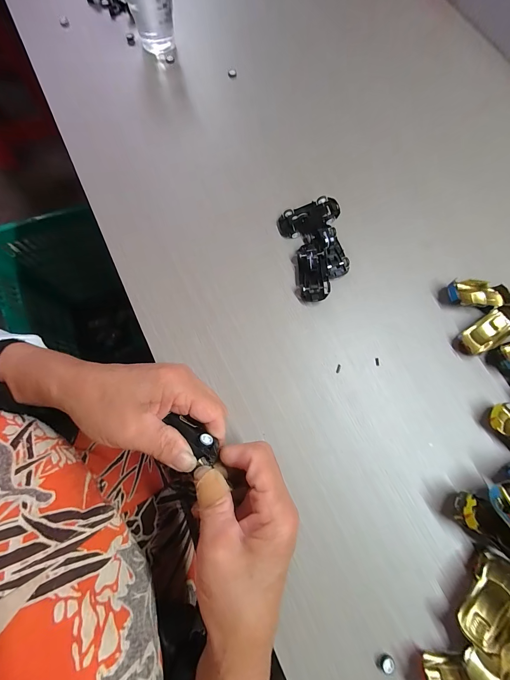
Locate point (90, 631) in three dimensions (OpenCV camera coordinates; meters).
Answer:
(-0.088, 0.156, 0.151)

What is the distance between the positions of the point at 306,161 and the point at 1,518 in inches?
43.29

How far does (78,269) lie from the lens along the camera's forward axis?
853mm

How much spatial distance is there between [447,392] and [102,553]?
316mm

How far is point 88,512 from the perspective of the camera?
0.193m

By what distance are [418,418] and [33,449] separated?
318mm

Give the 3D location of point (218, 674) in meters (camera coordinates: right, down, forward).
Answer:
(-0.020, 0.183, 0.154)

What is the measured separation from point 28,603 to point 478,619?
12.28 inches

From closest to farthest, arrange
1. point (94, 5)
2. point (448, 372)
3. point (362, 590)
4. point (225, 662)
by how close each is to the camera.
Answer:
point (225, 662)
point (362, 590)
point (448, 372)
point (94, 5)

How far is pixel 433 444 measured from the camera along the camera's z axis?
0.262m

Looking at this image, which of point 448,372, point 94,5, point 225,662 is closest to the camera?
point 225,662

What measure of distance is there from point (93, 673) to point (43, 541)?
0.070 m

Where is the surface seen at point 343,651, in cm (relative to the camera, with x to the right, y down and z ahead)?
(6.9, 24.3, 21.9)

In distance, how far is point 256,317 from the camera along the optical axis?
0.936 ft

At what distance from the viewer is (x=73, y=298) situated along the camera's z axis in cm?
95.9

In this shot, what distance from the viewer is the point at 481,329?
29.3 cm

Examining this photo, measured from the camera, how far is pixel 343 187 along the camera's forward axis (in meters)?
1.006

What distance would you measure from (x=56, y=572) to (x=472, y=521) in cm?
29.4

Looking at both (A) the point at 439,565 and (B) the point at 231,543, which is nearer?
(B) the point at 231,543

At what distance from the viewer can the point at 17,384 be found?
7.91 inches

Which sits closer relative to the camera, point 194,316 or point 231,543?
point 231,543

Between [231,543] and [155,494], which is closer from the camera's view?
[231,543]

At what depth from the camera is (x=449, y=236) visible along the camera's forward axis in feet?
3.237
